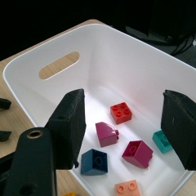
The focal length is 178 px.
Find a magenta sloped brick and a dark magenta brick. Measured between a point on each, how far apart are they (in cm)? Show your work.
Magenta sloped brick: pixel (107, 134), depth: about 29.0 cm
Dark magenta brick: pixel (137, 153), depth: about 26.9 cm
Difference across the image: about 5.3 cm
Depth difference = 29.0 - 26.9 = 2.1 cm
Total distance = sqrt(difference across the image^2 + depth difference^2) = sqrt(5.3^2 + 2.1^2) = 5.7 cm
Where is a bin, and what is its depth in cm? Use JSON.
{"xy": [132, 57], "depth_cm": 29.2}
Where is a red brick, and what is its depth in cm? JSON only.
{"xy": [121, 113], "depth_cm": 32.8}
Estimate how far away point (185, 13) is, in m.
1.426
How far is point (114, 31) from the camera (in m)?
0.290
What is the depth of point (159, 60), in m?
0.251
